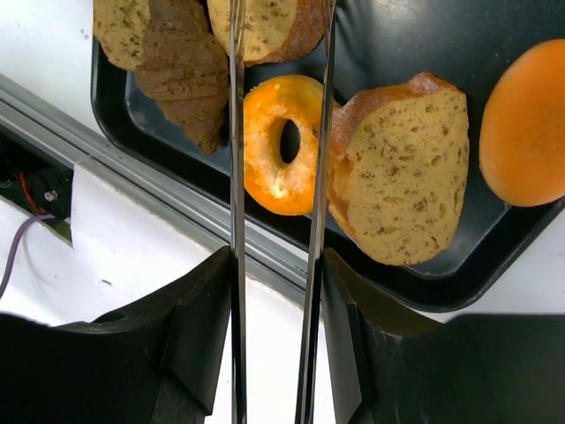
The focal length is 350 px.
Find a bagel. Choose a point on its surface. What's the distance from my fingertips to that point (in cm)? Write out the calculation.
Where the fingertips would meet: at (276, 254), depth ≈ 14.9 cm
Bagel: at (281, 185), depth ≈ 24.5 cm
Ahead = object depth − fingertip depth = 24.5 − 14.9 = 9.6 cm
Right of the fingertips ≈ -0.1 cm
Down from the fingertips ≈ -3.6 cm
Total distance = √(ahead² + right² + down²) = √(9.6² + (-0.1)² + (-3.6)²) = 10.3 cm
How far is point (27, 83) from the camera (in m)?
0.341
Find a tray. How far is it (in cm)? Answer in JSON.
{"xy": [465, 41], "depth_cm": 20.0}
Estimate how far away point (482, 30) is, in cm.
19.5
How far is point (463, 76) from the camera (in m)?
0.207
